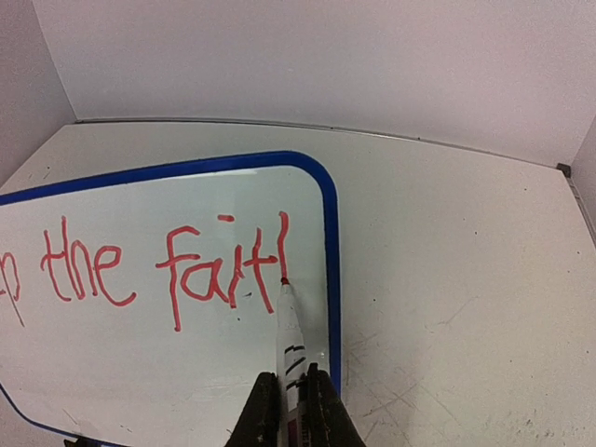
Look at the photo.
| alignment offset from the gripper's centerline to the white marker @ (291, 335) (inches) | 0.1 left / 0.3 up |
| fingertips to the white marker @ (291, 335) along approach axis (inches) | 0.7 |
